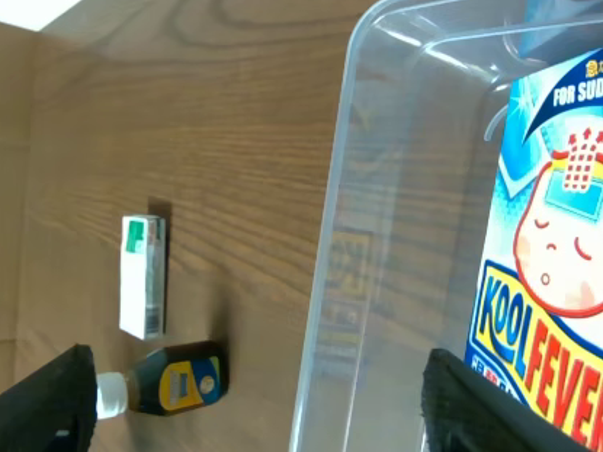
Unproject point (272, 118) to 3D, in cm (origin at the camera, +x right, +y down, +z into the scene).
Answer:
(-2.3, -8.4, 36.4)

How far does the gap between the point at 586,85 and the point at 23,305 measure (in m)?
0.936

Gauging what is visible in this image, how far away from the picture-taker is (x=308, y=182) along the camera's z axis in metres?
0.338

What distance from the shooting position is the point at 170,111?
47.5 centimetres

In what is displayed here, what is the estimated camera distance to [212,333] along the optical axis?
1.369 feet

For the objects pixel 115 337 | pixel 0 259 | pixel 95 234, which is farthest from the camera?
pixel 0 259

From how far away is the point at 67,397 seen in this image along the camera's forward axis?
7.8cm

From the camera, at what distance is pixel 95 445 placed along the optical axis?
59.5 cm

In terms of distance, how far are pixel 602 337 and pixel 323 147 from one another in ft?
0.694

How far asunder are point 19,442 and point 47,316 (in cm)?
78.8

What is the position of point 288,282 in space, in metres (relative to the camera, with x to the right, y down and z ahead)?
(-0.010, 0.042, 0.351)

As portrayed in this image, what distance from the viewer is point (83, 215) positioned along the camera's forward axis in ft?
2.092

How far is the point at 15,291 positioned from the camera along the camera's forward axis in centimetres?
88.7

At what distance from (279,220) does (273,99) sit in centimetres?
9.4

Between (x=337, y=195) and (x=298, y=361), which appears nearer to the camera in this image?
(x=337, y=195)

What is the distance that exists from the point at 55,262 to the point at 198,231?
414 millimetres

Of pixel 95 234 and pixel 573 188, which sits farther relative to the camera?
pixel 95 234

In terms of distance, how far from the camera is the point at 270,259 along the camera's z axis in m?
0.364

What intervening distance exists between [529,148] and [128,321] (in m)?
0.412

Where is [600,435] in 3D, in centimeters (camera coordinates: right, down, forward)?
(8.6, 6.1, 14.6)

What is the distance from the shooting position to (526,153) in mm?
191

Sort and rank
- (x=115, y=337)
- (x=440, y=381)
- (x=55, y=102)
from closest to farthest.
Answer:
1. (x=440, y=381)
2. (x=115, y=337)
3. (x=55, y=102)
